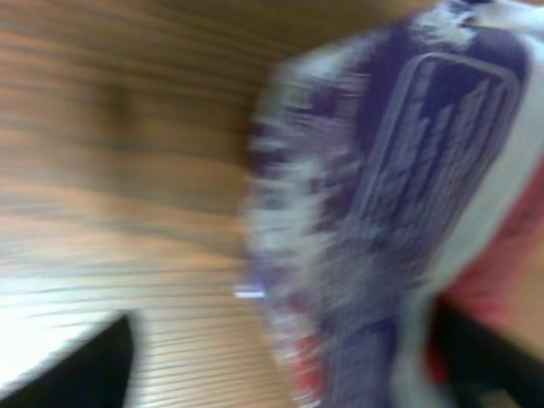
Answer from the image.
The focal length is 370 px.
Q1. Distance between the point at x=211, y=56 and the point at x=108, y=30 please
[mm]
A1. 43 millimetres

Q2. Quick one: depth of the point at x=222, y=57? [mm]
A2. 170 millimetres

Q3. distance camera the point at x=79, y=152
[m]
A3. 0.152 metres

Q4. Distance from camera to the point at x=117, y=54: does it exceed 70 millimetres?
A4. yes

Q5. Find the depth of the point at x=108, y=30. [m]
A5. 0.150 metres

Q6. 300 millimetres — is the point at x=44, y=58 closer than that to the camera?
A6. yes

